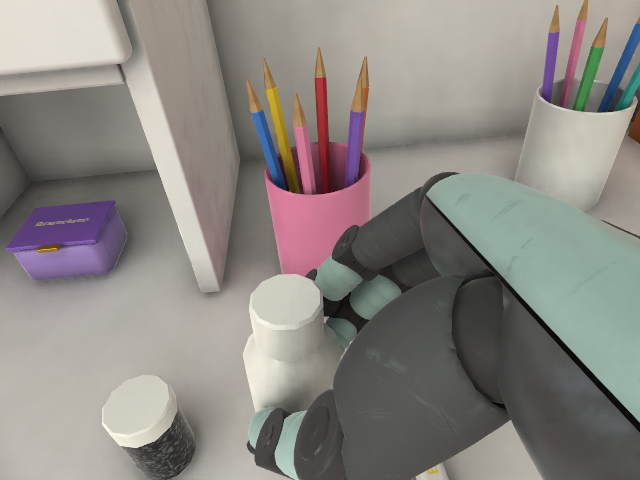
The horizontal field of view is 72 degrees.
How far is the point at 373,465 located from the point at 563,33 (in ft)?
1.579

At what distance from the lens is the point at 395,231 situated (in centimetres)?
13.8

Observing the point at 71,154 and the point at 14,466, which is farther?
the point at 71,154

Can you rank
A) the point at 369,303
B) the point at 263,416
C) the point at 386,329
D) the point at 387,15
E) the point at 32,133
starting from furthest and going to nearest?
the point at 32,133, the point at 387,15, the point at 369,303, the point at 263,416, the point at 386,329

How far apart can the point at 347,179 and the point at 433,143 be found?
0.252 m

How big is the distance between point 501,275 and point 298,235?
22.3 cm

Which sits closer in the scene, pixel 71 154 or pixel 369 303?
pixel 369 303

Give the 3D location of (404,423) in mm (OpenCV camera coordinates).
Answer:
(15, 33, 79)

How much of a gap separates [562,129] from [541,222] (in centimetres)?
31.5

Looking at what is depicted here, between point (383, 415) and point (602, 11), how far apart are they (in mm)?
495

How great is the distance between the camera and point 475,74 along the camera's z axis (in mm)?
451

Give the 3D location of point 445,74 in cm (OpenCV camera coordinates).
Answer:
(12.8, -16.9, 44.9)

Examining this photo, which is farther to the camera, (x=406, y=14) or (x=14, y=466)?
(x=406, y=14)

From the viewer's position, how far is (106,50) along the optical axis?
0.676 ft

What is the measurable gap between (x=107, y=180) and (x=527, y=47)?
0.460 metres

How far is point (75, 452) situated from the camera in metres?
0.250

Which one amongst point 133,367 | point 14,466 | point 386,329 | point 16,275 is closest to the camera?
point 386,329

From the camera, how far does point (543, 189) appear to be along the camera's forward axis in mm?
379

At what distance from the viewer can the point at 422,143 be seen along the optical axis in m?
0.496

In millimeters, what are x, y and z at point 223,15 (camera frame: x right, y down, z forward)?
(-88, -204, 400)

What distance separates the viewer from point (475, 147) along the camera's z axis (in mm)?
481

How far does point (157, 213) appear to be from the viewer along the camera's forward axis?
42.8 cm

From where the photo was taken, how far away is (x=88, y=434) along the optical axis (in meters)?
0.258
